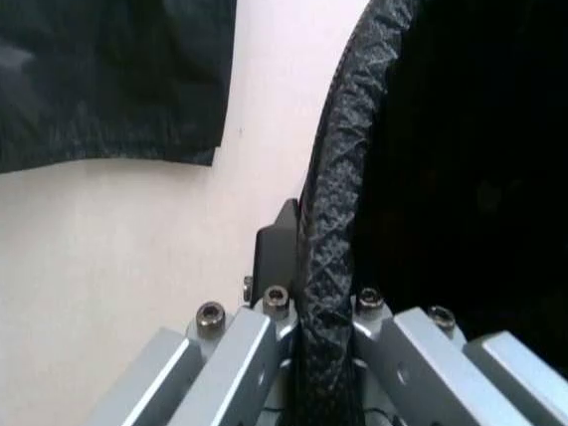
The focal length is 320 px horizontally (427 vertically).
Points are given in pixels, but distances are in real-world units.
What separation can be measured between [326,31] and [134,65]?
36.5 cm

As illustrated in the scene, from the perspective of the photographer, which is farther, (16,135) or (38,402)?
(38,402)

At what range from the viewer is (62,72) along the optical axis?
0.341 metres

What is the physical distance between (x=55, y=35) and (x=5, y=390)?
0.355m

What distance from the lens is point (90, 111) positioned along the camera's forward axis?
1.253 ft

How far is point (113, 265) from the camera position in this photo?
46.9cm

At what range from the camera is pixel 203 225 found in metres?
0.554

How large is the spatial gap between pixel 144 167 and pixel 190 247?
0.434 ft

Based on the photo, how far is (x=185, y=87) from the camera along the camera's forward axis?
0.450 m

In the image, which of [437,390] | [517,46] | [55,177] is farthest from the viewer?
[55,177]

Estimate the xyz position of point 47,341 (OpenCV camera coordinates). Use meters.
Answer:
(-0.330, 0.135, 0.433)

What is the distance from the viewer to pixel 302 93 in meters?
0.619

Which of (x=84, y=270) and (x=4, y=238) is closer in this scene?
(x=4, y=238)

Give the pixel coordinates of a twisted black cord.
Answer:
(328, 268)

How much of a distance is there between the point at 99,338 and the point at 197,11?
0.389 meters

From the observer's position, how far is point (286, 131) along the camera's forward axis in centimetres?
61.9

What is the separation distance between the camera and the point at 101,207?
1.441 feet

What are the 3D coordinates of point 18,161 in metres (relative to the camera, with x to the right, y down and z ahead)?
(-0.267, -0.039, 0.313)
